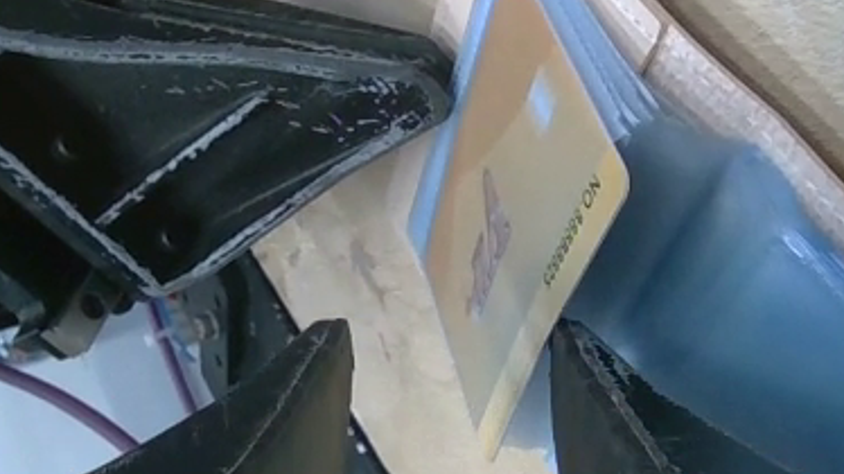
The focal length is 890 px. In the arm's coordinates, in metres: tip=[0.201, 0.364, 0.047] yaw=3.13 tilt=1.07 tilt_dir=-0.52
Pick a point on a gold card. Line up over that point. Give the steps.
Gold card: pixel (533, 186)
Going straight down, the gripper lands at: (516, 315)
Gap right in the picture ≈ 0.001 m
Gap up in the picture ≈ 0.024 m
Picture right, in the arm's axes = (cos(yaw), sin(yaw)) = (cos(3.13), sin(3.13)) = (-1.000, 0.012)
Picture up, in the arm's axes = (-sin(yaw), cos(yaw)) = (-0.012, -1.000)
Move = gap right · picture right + gap up · picture up = 0.001 · (-1.000, 0.012) + 0.024 · (-0.012, -1.000) = (-0.001, -0.024) m
Goal = tip + move = (0.201, 0.364) + (-0.001, -0.024) = (0.200, 0.340) m
Distance to move = √((-0.001)² + (-0.024)²) = 0.024 m
Lined up to begin with (within 0.02 m)? 0.024 ≥ 0.02, so no
